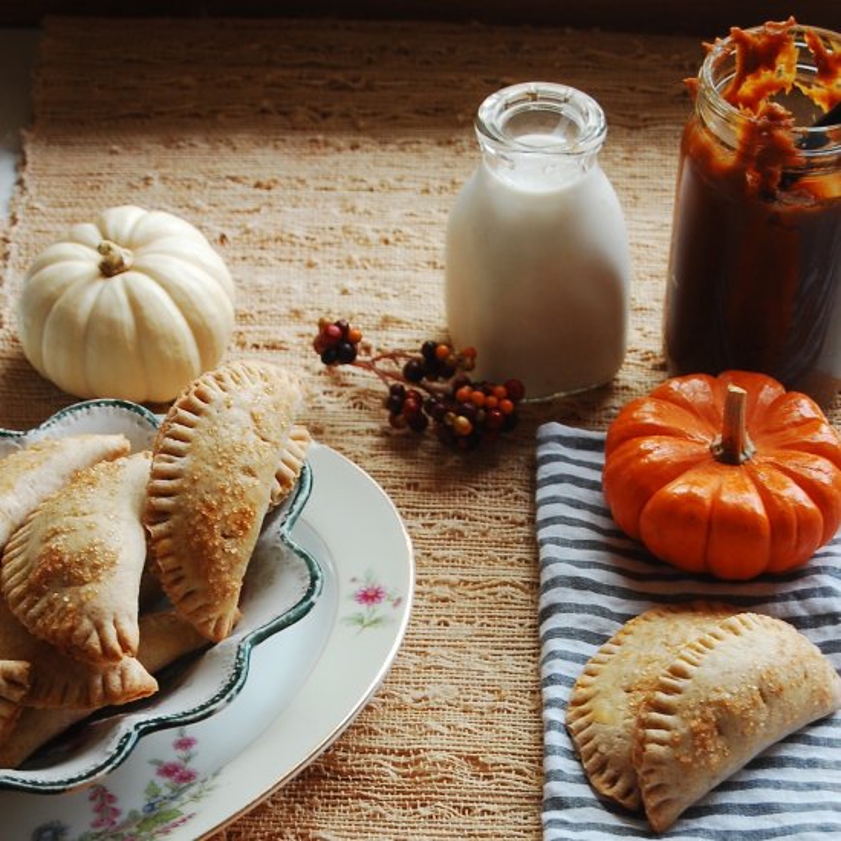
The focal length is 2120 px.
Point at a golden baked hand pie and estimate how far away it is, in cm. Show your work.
Pixel: (216, 487)
Endpoints: (188, 618), (246, 361)
Apparent size = √((246 - 188)² + (618 - 361)²) = 263 px
True size ≈ 9.0 cm
Distance from the camera = focal length × true size / apparent size = 2120 × 9.0 / 263 = 72.5 cm
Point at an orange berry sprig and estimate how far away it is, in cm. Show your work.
Pixel: (428, 387)
Endpoints: (315, 337), (514, 425)
Apparent size = √((514 - 315)² + (425 - 337)²) = 218 px
True size ≈ 9.1 cm
Distance from the camera = focal length × true size / apparent size = 2120 × 9.1 / 218 = 88.5 cm
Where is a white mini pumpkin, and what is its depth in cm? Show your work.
Pixel: (127, 308)
Endpoints: (19, 331), (233, 282)
Apparent size = √((233 - 19)² + (331 - 282)²) = 220 px
True size ≈ 9.1 cm
Distance from the camera = focal length × true size / apparent size = 2120 × 9.1 / 220 = 87.7 cm
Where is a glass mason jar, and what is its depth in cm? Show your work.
Pixel: (540, 245)
Endpoints: (534, 83), (543, 395)
Apparent size = √((543 - 534)² + (395 - 83)²) = 312 px
True size ≈ 12.6 cm
Distance from the camera = focal length × true size / apparent size = 2120 × 12.6 / 312 = 85.6 cm
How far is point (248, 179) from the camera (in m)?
1.014
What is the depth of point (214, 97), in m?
1.058
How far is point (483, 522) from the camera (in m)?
0.853
